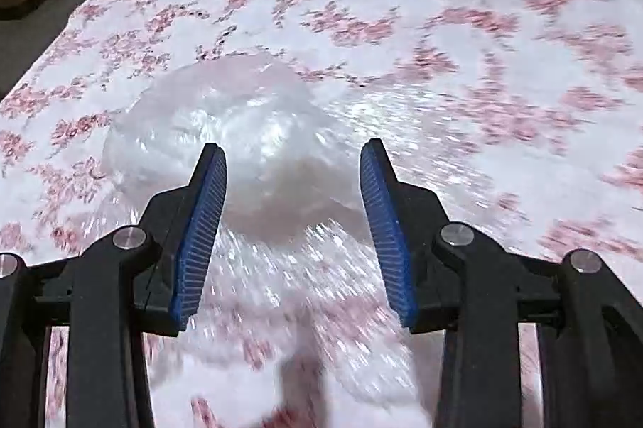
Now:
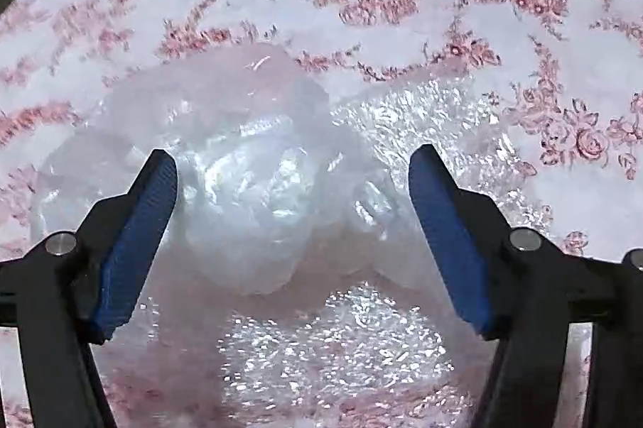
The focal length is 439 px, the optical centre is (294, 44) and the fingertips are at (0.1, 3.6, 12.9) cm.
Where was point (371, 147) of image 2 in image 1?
[349, 132]
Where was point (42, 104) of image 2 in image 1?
[97, 112]
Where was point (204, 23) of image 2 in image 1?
[227, 47]
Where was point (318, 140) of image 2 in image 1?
[310, 119]
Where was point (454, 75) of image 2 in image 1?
[418, 81]
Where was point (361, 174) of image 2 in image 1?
[338, 147]
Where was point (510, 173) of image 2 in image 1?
[454, 151]
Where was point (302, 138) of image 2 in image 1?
[297, 122]
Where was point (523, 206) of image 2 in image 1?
[465, 175]
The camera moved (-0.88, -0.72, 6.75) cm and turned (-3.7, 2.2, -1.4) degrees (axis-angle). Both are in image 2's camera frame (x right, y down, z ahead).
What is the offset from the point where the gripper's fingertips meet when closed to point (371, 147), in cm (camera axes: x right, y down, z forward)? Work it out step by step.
Match in image 1: (349, 132)
Lens distortion: small
Corrected for the turn = (349, 132) rotated by (3.7, -2.2, 1.4) degrees = (330, 104)
Disparity in y = 104 − 147 = -43 px
Pixels from centre = 104 − 44 = 60 px
Depth = (focal length × move down − pixels from centre × move ahead) ÷ disparity = (439 × (-0.72) − 60 × 6.75) ÷ (-43) = (-316.08 − 405) ÷ (-43) = -721.08 ÷ (-43) = 16.8 cm
Right of the camera ≈ 3.0 cm
Down from the camera ≈ 4.1 cm
From the fingertips = (right, down, depth) − fingertips = (3.0, 4.1, 16.8) − (0.1, 3.6, 12.9) = (2.9, 0.5, 3.9) cm
Between the fingers? no
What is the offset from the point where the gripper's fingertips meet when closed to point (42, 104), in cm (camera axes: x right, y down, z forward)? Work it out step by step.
Match in image 1: (97, 112)
Lens distortion: too large to triangulate
Estimated depth ≈ 22.3 cm
Right of the camera ≈ -14.7 cm
Down from the camera ≈ 3.5 cm
From the fingertips = (right, down, depth) − fingertips = (-14.7, 3.5, 22.3) − (0.1, 3.6, 12.9) = (-14.8, -0.1, 9.4) cm
Between the fingers? no
